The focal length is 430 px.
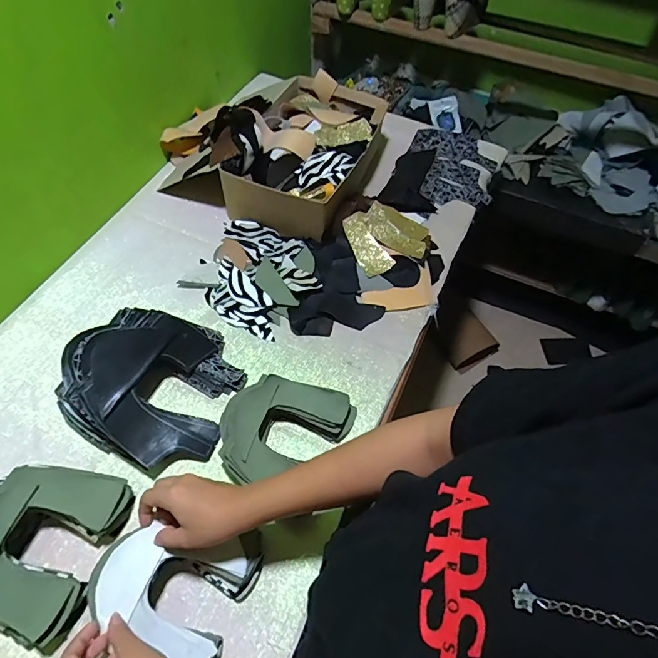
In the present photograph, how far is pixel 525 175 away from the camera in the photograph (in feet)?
3.353

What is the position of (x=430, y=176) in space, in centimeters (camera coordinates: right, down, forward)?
(20.5, -30.9, 86.4)

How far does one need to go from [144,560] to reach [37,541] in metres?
0.166

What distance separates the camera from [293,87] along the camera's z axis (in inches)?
33.31

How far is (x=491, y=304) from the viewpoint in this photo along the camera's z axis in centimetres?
160.4

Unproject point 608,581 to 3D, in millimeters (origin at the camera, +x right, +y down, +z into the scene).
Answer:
(102, 92, 156)

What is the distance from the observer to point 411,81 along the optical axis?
1197 millimetres

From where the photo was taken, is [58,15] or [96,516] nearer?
[96,516]

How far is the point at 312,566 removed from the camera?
0.510 meters

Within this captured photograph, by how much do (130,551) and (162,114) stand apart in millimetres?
733

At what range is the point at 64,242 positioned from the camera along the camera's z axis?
0.708 metres

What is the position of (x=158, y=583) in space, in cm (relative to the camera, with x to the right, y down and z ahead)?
(-19.8, 29.5, 49.5)

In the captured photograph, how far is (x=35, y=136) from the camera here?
0.600 m

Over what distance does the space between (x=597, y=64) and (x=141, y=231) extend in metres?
0.923

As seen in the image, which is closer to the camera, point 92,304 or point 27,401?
point 27,401

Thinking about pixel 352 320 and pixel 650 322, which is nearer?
pixel 352 320

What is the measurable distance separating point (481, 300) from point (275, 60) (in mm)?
1054

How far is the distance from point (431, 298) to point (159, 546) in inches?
20.62

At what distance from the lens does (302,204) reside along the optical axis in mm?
694

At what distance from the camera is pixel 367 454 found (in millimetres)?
402

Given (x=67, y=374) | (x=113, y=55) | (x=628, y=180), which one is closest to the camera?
(x=67, y=374)

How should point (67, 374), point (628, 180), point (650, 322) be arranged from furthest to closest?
point (650, 322), point (628, 180), point (67, 374)

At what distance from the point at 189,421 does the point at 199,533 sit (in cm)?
17.8
